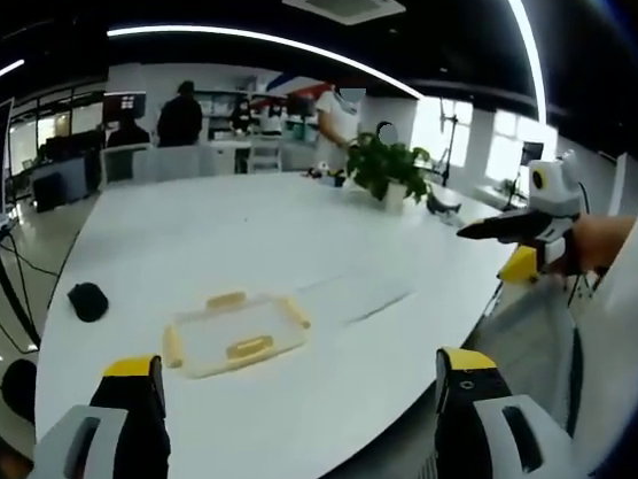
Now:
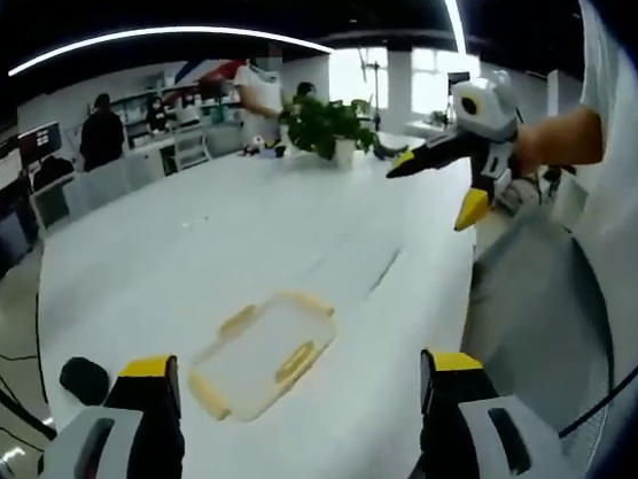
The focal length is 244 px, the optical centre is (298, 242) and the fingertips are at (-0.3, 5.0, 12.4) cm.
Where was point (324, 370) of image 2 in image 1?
[278, 367]
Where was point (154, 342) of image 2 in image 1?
[155, 296]
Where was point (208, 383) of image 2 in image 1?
[178, 337]
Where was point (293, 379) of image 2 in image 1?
[244, 362]
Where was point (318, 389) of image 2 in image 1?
[265, 379]
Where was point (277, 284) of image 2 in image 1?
[277, 286]
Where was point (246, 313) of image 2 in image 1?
[235, 297]
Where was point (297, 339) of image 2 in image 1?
[261, 332]
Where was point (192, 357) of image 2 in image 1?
[177, 316]
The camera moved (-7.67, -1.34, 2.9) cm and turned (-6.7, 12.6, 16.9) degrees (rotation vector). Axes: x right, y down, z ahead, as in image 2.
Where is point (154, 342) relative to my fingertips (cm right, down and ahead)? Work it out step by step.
Same point in image 1: (155, 296)
Lens distortion: too large to triangulate
Depth ≈ 27.4 cm
Right of the camera ≈ -20.0 cm
Down from the camera ≈ 13.8 cm
Offset = (right, down, depth) - fingertips = (-20.0, 13.8, 27.4) - (-0.3, 5.0, 12.4) = (-19.7, 8.8, 15.0) cm
Between the fingers? no
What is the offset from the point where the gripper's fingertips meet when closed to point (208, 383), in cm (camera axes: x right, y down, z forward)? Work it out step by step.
Same point in image 1: (178, 337)
Lens distortion: significant, but it mostly cancels in the depth
With the camera's turn undone = (178, 337) rotated by (6.7, -12.6, -16.9) degrees = (145, 356)
Parallax in x = 145 - 208 = -63 px
Pixels from centre = 145 - 298 = -153 px
Depth = (focal length * move right - pixels from centre * move ahead) / parallax = (244 * (-7.67) - (-153) * 2.9) / (-63) = (-1871.48 - (-443.7)) / (-63) = -1427.78 / (-63) = 22.7 cm
Right of the camera ≈ -10.1 cm
Down from the camera ≈ 15.7 cm
Offset = (right, down, depth) - fingertips = (-10.1, 15.7, 22.7) - (-0.3, 5.0, 12.4) = (-9.8, 10.7, 10.3) cm
Between the fingers? no
